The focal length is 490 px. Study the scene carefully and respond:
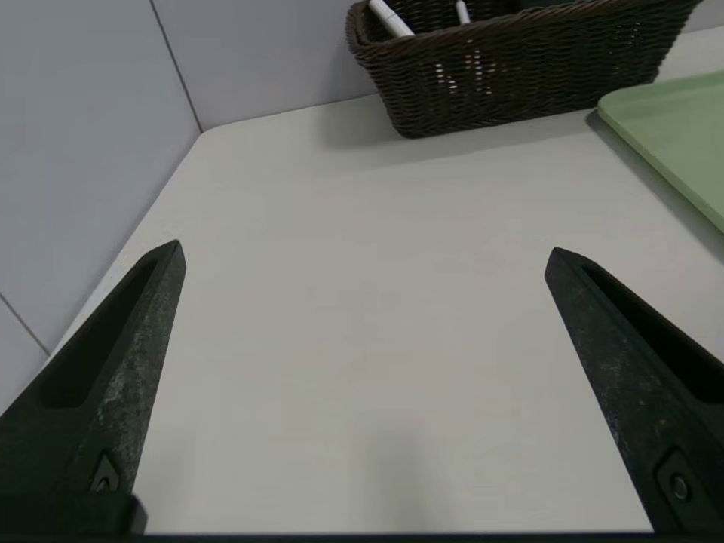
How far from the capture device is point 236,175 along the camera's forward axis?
49.4 cm

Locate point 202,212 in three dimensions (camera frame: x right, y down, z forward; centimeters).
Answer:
(-15.0, -5.5, 44.5)

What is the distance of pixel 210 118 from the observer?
630mm

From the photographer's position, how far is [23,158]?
32.7 centimetres

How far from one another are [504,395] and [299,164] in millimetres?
324

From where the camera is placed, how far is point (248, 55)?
582 mm

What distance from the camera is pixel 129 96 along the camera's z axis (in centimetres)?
47.8

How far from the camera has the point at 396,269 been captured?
330mm

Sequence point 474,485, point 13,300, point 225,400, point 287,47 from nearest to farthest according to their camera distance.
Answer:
1. point 474,485
2. point 225,400
3. point 13,300
4. point 287,47

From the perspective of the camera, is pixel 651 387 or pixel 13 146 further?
pixel 13 146

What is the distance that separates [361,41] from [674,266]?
0.297 meters

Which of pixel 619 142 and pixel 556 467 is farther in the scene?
pixel 619 142

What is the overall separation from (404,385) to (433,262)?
0.333 ft

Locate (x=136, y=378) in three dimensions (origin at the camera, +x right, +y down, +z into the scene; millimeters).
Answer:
(-41, 19, 84)

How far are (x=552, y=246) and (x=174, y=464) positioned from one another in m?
0.257

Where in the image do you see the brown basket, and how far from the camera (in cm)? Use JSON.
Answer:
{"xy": [510, 72], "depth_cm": 42.7}

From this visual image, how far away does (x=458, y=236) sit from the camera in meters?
0.346

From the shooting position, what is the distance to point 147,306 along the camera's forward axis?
0.092 meters
